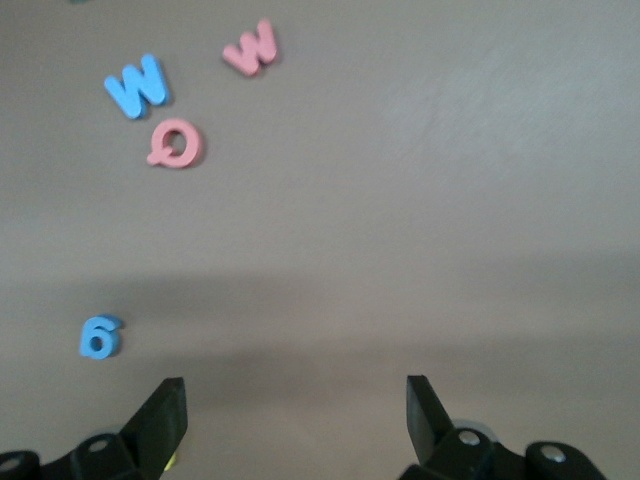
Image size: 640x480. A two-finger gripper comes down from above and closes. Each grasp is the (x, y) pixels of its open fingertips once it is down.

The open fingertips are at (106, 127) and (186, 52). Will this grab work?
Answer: Yes

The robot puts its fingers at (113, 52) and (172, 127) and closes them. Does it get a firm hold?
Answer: No

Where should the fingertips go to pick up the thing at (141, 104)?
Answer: [[107, 112], [180, 69]]

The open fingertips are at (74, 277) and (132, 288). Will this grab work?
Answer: No

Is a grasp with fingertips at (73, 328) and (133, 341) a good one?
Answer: Yes

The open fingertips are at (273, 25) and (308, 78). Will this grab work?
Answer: No

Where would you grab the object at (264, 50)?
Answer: [[236, 24], [273, 83]]

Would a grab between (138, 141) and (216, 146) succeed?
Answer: Yes

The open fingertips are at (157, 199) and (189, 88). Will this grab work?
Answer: Yes

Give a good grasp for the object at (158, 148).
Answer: [[171, 192], [184, 97]]

